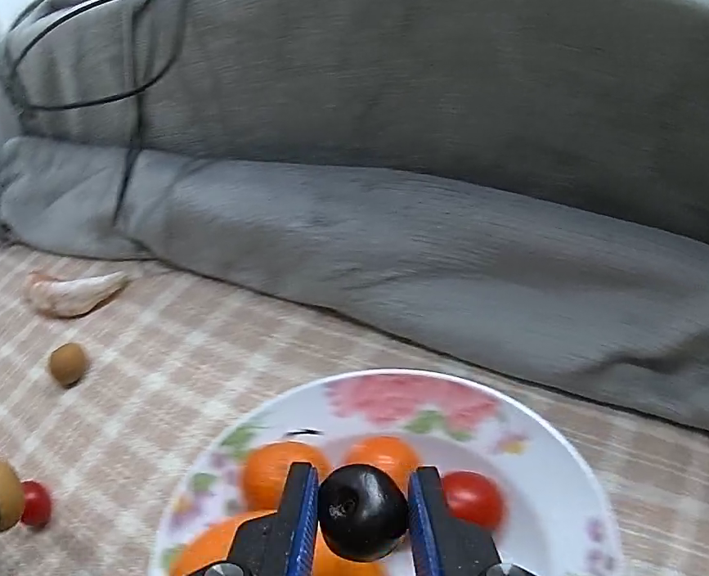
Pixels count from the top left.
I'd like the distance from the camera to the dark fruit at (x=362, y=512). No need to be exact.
That's 108 mm.

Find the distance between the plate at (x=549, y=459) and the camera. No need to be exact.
Approximately 185 mm.

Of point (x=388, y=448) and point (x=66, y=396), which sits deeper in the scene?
Point (x=66, y=396) sits farther back.

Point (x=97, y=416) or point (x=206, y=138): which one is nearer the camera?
point (x=97, y=416)

